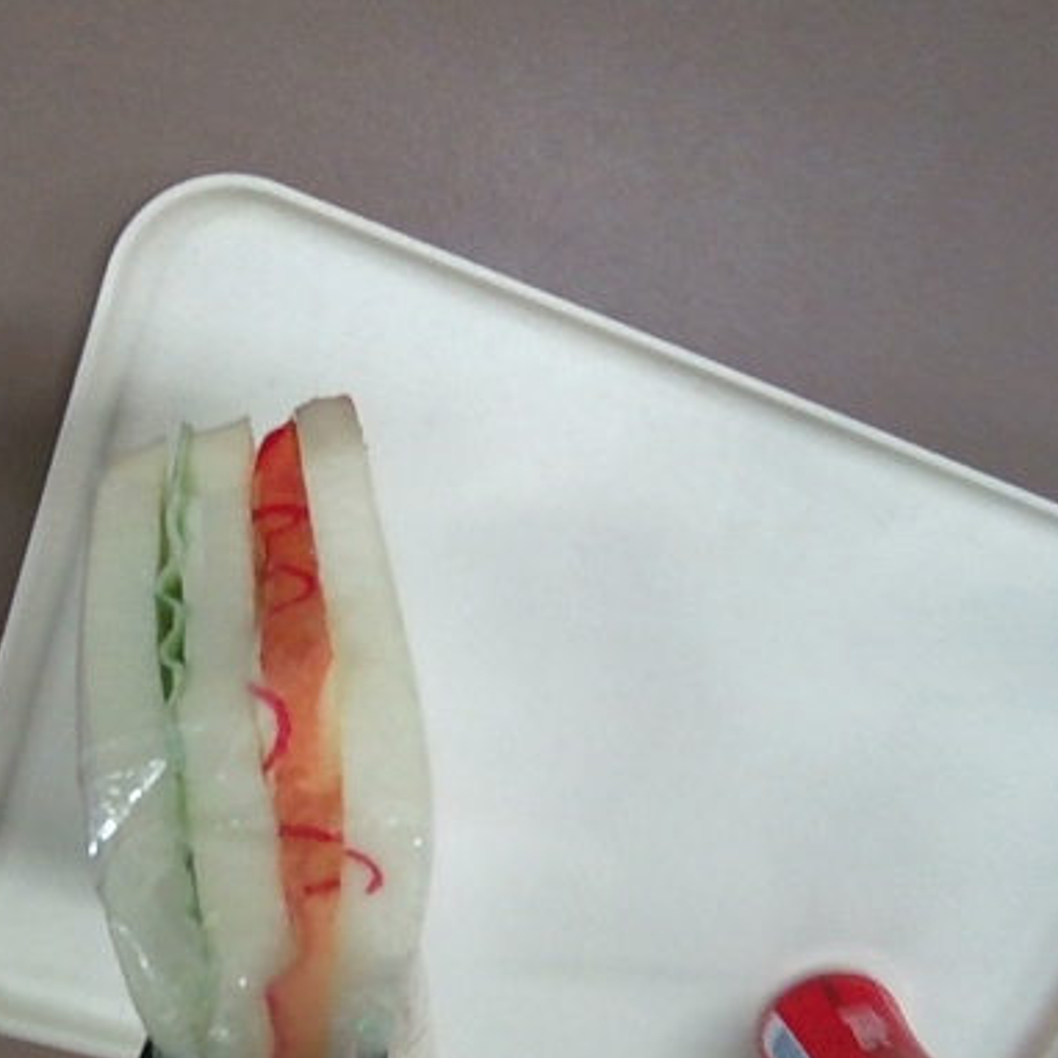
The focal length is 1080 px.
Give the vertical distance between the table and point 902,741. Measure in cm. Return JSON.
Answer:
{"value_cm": 0.0}
